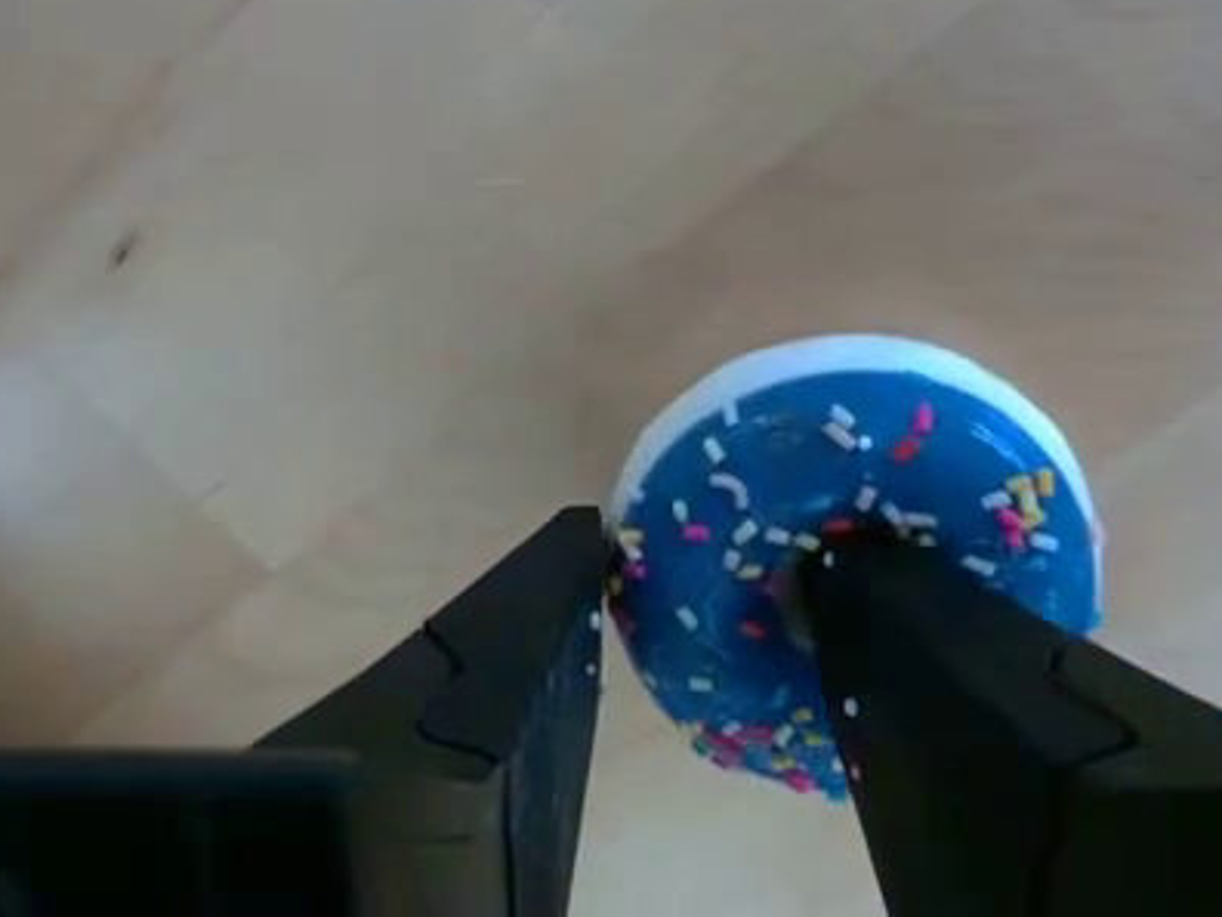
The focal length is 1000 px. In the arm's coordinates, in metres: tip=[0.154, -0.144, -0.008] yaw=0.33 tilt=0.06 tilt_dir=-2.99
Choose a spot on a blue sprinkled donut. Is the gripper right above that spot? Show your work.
Blue sprinkled donut: at (853, 427)
Where the gripper would land: (675, 546)
Gap right in the picture ≈ 0.015 m
Gap up in the picture ≈ 0.021 m
Picture right, in the arm's axes = (cos(yaw), sin(yaw)) = (cos(0.33), sin(0.33)) = (0.946, 0.324)
Picture up, in the arm's axes = (-sin(yaw), cos(yaw)) = (-0.324, 0.946)
Move = gap right × picture right + gap up × picture up = 0.015 × (0.946, 0.324) + 0.021 × (-0.324, 0.946) = (0.007, 0.025) m
New position = tip + move = (0.154, -0.144) + (0.007, 0.025) = (0.161, -0.119) m
Length of the move = √(0.007² + 0.025²) = 0.026 m
Lined up (within 0.02 m)? 0.026 ≥ 0.02, so no
